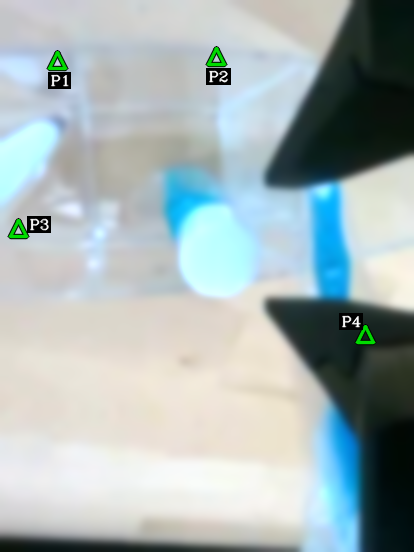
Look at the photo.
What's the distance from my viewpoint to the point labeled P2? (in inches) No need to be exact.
about 7 inches
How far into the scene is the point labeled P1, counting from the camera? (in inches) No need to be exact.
about 6 inches
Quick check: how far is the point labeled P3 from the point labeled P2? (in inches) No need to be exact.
about 5 inches
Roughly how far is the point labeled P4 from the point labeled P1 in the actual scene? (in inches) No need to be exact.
about 6 inches
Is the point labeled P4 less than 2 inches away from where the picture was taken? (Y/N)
N
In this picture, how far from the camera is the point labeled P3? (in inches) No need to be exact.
about 7 inches
